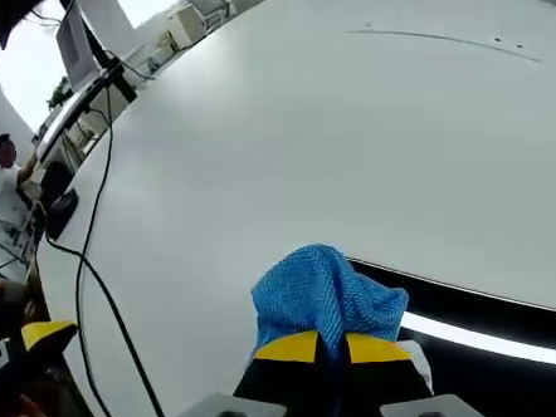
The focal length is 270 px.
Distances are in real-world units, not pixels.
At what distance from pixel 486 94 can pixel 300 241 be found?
227mm

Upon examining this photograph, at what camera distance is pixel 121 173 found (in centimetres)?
33.6

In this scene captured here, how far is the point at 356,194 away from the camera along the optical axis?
173mm

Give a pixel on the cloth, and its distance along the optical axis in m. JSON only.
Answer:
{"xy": [322, 293], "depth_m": 0.107}

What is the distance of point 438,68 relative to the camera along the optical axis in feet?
0.728

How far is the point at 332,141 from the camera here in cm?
20.8

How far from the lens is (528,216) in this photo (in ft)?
0.368

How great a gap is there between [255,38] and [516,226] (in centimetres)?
52.4

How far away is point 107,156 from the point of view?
16.09 inches

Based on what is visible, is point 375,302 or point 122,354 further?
point 122,354

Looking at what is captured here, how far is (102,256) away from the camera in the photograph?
25.1cm

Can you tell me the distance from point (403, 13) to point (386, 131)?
0.353 meters

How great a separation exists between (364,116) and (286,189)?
0.316ft

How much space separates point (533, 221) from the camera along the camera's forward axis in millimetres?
109

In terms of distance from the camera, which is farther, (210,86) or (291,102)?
(210,86)

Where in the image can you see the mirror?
[530, 374]

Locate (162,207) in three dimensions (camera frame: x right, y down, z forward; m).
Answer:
(-0.114, -0.001, 0.245)

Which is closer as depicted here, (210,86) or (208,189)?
(208,189)

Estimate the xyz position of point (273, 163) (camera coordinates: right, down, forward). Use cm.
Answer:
(-0.4, -3.7, 21.7)
